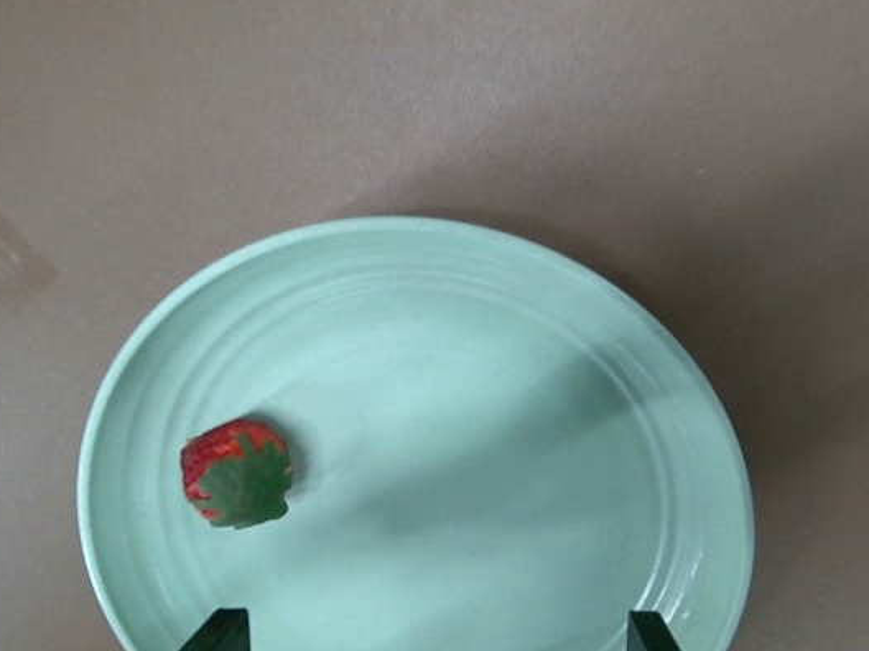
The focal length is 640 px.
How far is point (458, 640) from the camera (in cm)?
21.9
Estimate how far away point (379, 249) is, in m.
0.17
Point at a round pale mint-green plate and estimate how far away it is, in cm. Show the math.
Location: (672, 459)
Edge pixels: (78, 494), (749, 494)
Size in the image = 749 − 78 = 671 px
True size ≈ 19.1 cm
Depth = focal length × true size ÷ size in the image = 640 × 19.1 ÷ 671 = 18.2 cm
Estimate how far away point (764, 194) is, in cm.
17.5
